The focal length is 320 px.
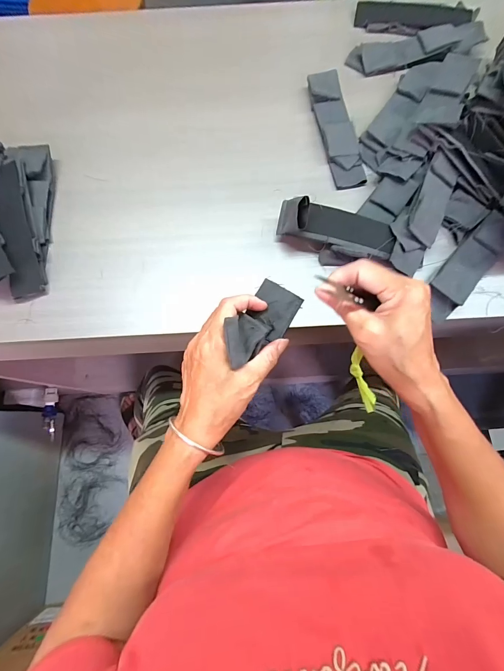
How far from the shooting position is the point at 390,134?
0.451m

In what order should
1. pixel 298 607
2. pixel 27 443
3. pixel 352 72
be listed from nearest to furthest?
pixel 298 607
pixel 352 72
pixel 27 443

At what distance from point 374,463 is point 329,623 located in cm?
26.0

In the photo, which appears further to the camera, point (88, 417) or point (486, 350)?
point (88, 417)

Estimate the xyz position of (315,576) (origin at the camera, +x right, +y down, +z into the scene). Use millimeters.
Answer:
(43, 164, 214)

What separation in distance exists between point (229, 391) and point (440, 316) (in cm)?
30.8

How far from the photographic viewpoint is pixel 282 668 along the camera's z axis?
168 millimetres

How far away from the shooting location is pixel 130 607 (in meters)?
0.253

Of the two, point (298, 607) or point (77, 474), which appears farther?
point (77, 474)

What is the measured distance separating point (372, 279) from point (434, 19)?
1.840 feet

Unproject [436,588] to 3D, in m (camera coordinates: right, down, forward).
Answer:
(0.113, 0.155, 0.194)

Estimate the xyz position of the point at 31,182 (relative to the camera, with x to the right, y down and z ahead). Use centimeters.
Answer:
(-31.0, -21.5, 44.5)

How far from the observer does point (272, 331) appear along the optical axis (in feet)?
1.015

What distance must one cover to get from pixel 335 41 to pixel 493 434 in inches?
46.53

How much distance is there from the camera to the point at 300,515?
10.57 inches

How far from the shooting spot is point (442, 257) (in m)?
0.437

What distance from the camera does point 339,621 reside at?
18.8cm

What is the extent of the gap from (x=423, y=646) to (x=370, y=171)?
1.664 ft

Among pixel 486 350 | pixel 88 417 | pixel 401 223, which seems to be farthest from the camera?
pixel 88 417

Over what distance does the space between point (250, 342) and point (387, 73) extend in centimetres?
53.0

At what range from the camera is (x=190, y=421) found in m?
0.265

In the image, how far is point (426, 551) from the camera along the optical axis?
0.225 meters

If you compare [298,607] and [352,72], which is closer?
[298,607]
